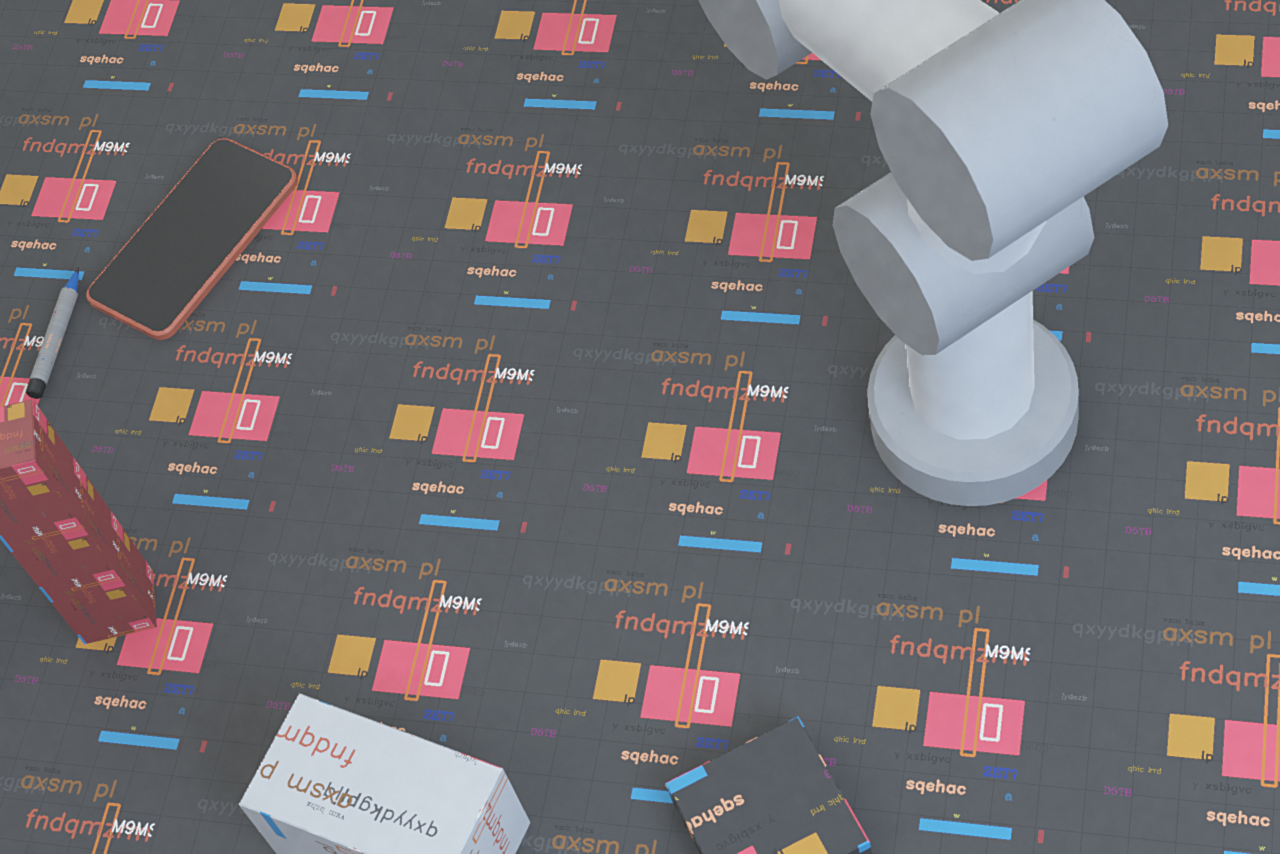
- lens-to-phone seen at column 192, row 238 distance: 1.51 m
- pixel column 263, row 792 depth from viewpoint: 1.22 m
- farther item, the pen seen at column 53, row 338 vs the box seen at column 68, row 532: the pen
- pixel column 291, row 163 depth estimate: 1.54 m
